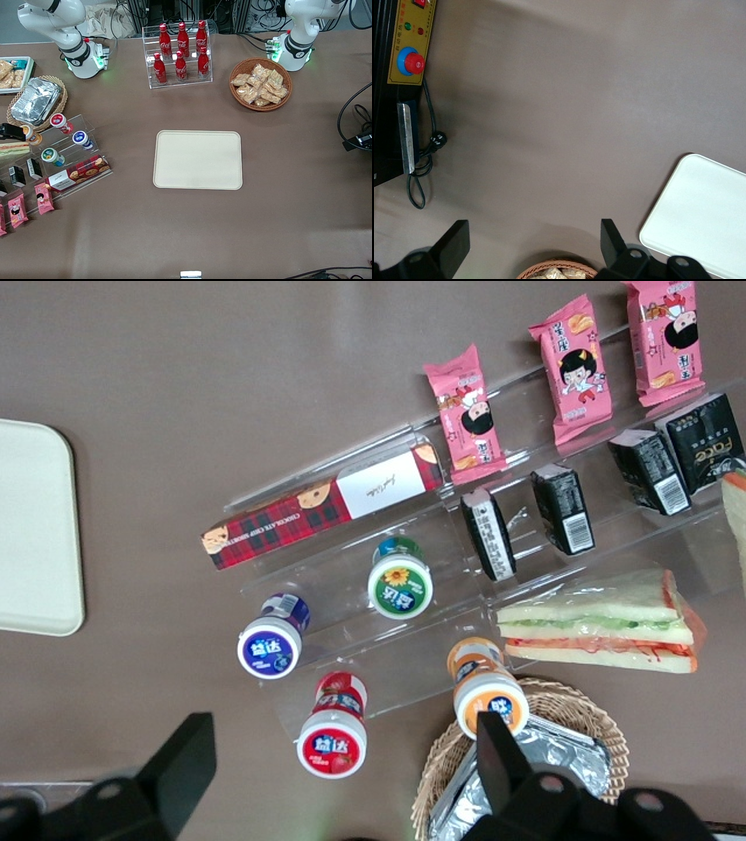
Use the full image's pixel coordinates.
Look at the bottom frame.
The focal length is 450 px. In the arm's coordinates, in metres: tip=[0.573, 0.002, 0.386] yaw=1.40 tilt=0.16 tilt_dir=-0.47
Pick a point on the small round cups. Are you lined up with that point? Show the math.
Small round cups: at (332, 739)
Going straight down, the gripper lands at: (385, 519)
Error right in the picture ~ -0.038 m
Error up in the picture ~ -0.135 m
Picture right, in the arm's axes = (cos(yaw), sin(yaw)) = (cos(1.40), sin(1.40)) = (0.170, 0.985)
Picture up, in the arm's axes = (-sin(yaw), cos(yaw)) = (-0.985, 0.170)
Move = error right * picture right + error up * picture up = -0.038 * (0.170, 0.985) + (-0.135) * (-0.985, 0.170) = (0.127, -0.060) m
Goal = tip + move = (0.573, 0.002) + (0.127, -0.060) = (0.700, -0.058) m
Distance to move = sqrt(0.127**2 + (-0.060)**2) = 0.140 m
Lined up (within 0.02 m)? 0.140 >= 0.02, so no
